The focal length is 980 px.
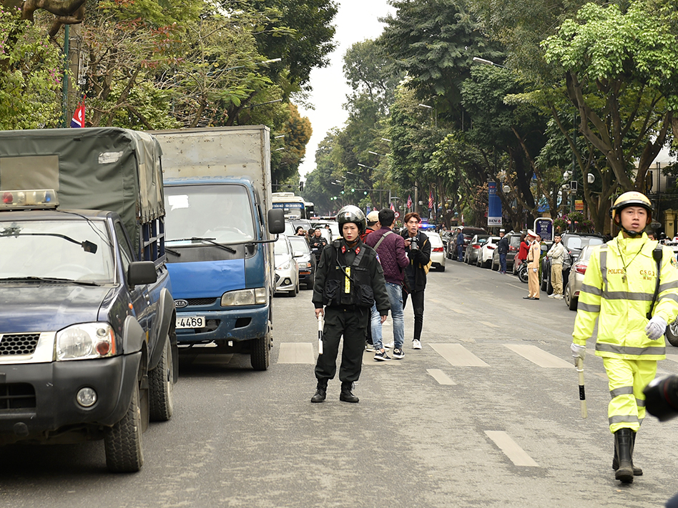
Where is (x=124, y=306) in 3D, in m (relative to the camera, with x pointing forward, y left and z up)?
(6.24, 1.37, -0.34)

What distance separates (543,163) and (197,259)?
3486cm

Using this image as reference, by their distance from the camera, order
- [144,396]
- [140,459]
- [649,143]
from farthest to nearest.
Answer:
[649,143], [144,396], [140,459]

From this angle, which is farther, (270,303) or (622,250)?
(270,303)

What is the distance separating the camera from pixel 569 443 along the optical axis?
24.2 feet

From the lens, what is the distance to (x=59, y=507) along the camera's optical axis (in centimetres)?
542

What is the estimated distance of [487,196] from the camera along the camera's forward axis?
6208 centimetres

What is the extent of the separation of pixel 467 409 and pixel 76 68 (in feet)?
48.0

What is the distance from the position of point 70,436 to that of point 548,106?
31.8 m

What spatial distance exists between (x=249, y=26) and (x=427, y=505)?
32.3 meters

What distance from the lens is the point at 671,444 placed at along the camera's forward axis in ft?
24.6

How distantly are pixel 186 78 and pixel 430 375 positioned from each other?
21905 millimetres

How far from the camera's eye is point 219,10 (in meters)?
35.7

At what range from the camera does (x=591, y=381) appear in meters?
10.6

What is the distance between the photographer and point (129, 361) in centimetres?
595

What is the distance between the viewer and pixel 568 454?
6999mm

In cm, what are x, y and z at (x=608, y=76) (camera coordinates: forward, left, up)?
(2592, -709, 469)

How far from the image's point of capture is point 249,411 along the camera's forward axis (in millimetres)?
8509

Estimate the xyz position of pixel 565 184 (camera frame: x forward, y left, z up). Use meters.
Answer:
(40.33, -9.28, 2.84)

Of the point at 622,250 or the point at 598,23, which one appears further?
the point at 598,23

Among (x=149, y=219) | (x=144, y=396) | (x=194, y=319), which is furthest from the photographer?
(x=194, y=319)

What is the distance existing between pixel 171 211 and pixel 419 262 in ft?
11.2

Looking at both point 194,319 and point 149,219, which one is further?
point 194,319
